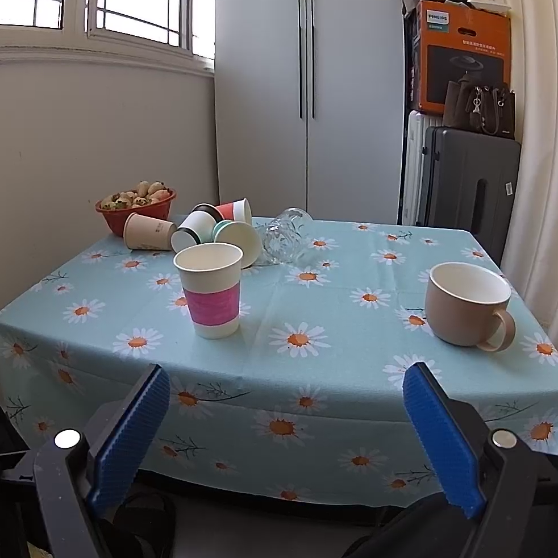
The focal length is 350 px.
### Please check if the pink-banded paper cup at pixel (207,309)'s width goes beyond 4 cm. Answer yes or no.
Yes

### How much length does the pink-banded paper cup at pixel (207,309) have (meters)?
Roughly 0.108 m at its longest.

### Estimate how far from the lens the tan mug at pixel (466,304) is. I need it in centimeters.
Roughly 32.0 cm from the viewpoint.

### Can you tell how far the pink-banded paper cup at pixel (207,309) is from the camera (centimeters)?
Maybe 36.7 cm.

